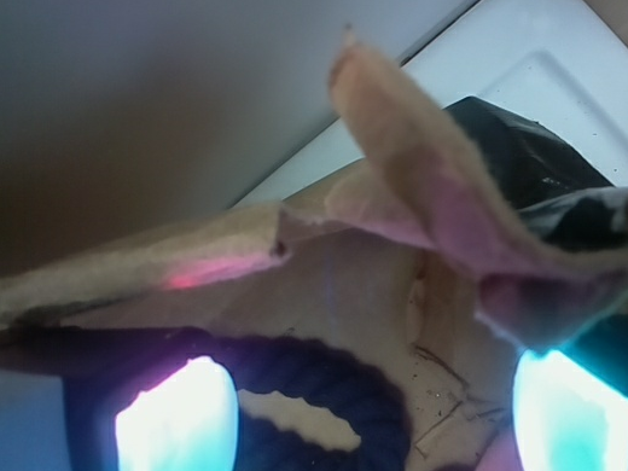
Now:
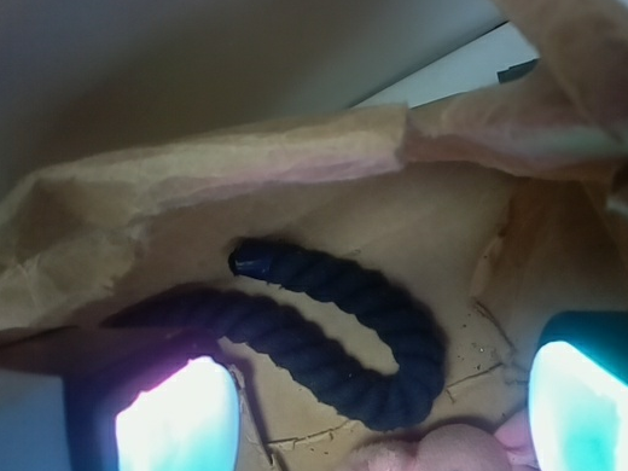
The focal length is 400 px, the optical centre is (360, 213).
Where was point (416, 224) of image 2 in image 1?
[342, 287]
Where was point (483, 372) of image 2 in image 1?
[446, 417]
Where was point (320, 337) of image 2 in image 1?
[273, 431]
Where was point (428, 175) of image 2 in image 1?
[342, 238]
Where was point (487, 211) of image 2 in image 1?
[406, 259]
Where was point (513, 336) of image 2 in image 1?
[462, 371]
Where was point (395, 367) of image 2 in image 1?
[357, 440]
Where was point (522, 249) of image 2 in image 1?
[447, 286]
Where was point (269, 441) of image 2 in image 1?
out of view
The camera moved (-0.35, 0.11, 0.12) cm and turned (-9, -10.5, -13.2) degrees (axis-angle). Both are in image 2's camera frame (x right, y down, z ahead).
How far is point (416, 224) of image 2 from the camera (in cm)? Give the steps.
Same point in image 1: (342, 287)
Lens distortion: small
With the camera's turn undone = (342, 287) rotated by (9, 10.5, 13.2) degrees = (406, 226)
Parallax in x = 406 - 416 = -10 px
Pixels from centre = 406 - 360 = 46 px
Depth = (focal length × move right - pixels from centre × move ahead) / parallax = (400 × (-0.35) - 46 × 0.12) / (-10) = (-140 - 5.52) / (-10) = -145.52 / (-10) = 14.6 cm
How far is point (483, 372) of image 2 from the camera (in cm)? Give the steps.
Same point in image 1: (446, 417)
Lens distortion: small
With the camera's turn undone = (446, 417) rotated by (9, 10.5, 13.2) degrees = (475, 372)
Parallax in x = 475 - 483 = -8 px, too small to triangulate
Depth ≈ 14.8 cm
